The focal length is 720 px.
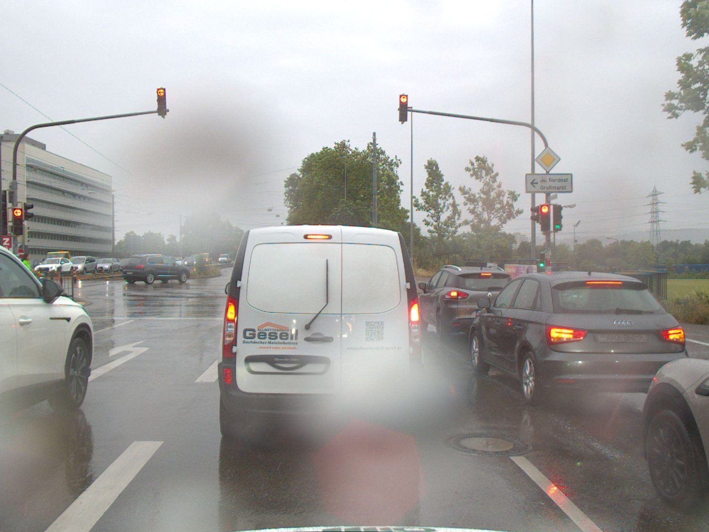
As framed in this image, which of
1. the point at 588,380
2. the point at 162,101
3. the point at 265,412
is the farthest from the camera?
the point at 162,101

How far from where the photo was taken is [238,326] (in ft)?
19.0

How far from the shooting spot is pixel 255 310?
18.9 ft

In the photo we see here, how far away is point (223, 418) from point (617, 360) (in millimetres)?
4049

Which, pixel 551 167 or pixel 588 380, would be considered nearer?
pixel 588 380

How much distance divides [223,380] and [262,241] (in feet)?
3.62

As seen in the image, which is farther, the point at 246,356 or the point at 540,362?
the point at 540,362

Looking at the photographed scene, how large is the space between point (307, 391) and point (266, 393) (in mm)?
330

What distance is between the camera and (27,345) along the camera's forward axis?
18.9 ft

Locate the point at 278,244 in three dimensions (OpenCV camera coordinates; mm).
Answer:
(-615, -163, 5799)

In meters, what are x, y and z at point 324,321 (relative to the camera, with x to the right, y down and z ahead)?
(-0.24, 0.42, 5.74)

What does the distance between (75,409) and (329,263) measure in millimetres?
3086

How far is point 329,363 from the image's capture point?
5742 mm

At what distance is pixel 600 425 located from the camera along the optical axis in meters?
7.18

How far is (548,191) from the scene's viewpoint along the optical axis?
915 inches

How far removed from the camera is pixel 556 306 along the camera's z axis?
298 inches

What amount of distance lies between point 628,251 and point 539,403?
16.5 metres

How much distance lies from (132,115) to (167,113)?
1.20 metres

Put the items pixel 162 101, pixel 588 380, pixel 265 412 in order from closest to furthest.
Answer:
pixel 265 412
pixel 588 380
pixel 162 101

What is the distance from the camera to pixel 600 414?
7138 millimetres

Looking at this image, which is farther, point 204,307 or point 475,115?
point 475,115

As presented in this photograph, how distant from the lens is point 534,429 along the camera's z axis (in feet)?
24.5

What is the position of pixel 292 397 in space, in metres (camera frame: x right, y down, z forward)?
(-0.49, 0.99, 5.67)
